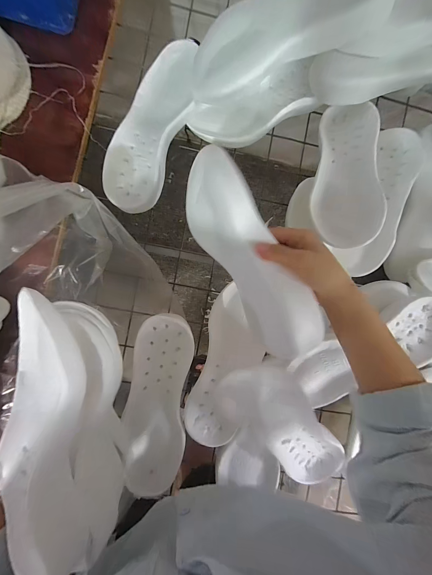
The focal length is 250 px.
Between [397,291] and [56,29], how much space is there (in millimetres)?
739

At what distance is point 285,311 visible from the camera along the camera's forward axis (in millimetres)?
277

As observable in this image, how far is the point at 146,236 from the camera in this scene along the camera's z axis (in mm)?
463

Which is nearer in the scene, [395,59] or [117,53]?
[395,59]

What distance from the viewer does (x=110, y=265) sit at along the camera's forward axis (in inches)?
17.69

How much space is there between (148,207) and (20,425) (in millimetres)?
345

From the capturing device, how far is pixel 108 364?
0.968ft

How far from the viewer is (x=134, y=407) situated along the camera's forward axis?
0.44 m

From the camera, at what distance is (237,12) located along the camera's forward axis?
36.3 centimetres

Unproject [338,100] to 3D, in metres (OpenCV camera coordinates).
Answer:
(0.217, -0.332, 0.441)

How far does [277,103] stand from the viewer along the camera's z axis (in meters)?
0.46

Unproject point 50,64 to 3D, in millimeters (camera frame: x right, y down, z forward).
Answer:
(-276, -372, 413)

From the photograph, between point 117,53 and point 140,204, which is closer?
point 140,204

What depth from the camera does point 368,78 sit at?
41.8cm

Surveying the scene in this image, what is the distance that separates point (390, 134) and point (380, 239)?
0.21m

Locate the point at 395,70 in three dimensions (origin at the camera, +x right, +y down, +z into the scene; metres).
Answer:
(0.295, -0.359, 0.409)

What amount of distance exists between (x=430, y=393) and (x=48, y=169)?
64.6 centimetres

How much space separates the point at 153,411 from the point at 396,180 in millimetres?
604

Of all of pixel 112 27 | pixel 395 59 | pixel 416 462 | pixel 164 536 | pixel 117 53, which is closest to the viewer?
pixel 416 462

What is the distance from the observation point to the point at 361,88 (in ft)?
1.41

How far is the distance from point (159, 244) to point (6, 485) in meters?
0.38

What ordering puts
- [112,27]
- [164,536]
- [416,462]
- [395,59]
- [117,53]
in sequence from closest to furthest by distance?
[416,462]
[164,536]
[395,59]
[112,27]
[117,53]
